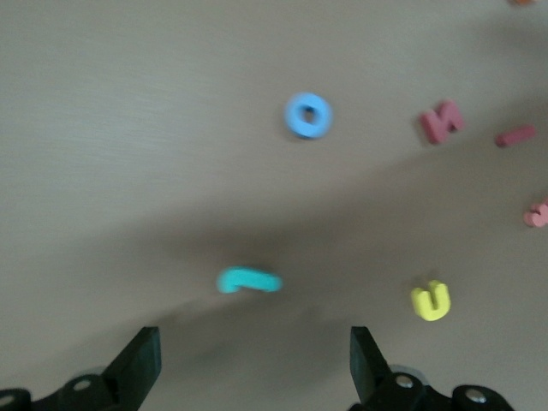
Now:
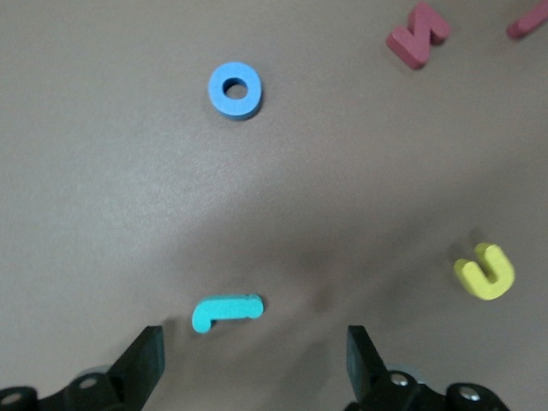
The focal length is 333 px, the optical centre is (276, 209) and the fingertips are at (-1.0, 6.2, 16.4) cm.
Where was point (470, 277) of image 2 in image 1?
[422, 302]
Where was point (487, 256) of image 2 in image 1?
[436, 290]
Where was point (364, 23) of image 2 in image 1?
[409, 98]
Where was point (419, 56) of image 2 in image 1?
[438, 135]
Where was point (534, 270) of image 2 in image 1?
[461, 307]
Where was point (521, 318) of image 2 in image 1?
[443, 339]
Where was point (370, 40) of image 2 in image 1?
[409, 112]
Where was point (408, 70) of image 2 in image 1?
[426, 142]
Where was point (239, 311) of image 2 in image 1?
[261, 284]
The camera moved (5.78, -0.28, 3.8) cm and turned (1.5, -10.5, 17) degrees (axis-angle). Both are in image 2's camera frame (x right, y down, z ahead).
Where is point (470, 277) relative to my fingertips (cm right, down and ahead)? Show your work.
Same point in image 1: (422, 302)
Lens distortion: small
Without the rotation = (422, 302) rotated by (-1.5, 10.5, -17) degrees = (529, 260)
Shift in x = 529 - 470 = 59 px
Pixels from centre = 529 - 276 = 253 px
Depth = (focal length × move right - pixels from centre × move ahead) / shift = (333 × 5.78 - 253 × 3.8) / 59 = (1924.74 - 961.4) / 59 = 963.34 / 59 = 16.3 cm
Right of the camera = (x - centre x) × depth / focal length = (470 - 276) × 16.3 / 333 = 9.5 cm
Down from the camera = (y - centre y) × depth / focal length = (277 - 209) × 16.3 / 333 = 3.3 cm
From the fingertips = (right, down, depth) - fingertips = (9.5, 3.3, 16.3) - (-1.0, 6.2, 16.4) = (10.5, -2.9, -0.1) cm
Is that point where the fingertips would close? no
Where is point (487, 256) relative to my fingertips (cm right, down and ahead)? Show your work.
Same point in image 1: (436, 290)
Lens distortion: small
Without the rotation = (436, 290) rotated by (-1.5, 10.5, -17) degrees = (541, 243)
Shift in x = 541 - 487 = 54 px
Pixels from centre = 541 - 276 = 265 px
Depth = (focal length × move right - pixels from centre × move ahead) / shift = (333 × 5.78 - 265 × 3.8) / 54 = (1924.74 - 1007) / 54 = 917.74 / 54 = 17.0 cm
Right of the camera = (x - centre x) × depth / focal length = (487 - 276) × 17.0 / 333 = 10.8 cm
Down from the camera = (y - centre y) × depth / focal length = (256 - 209) × 17.0 / 333 = 2.4 cm
From the fingertips = (right, down, depth) - fingertips = (10.8, 2.4, 17.0) - (-1.0, 6.2, 16.4) = (11.8, -3.8, 0.6) cm
Is that point where the fingertips would close? no
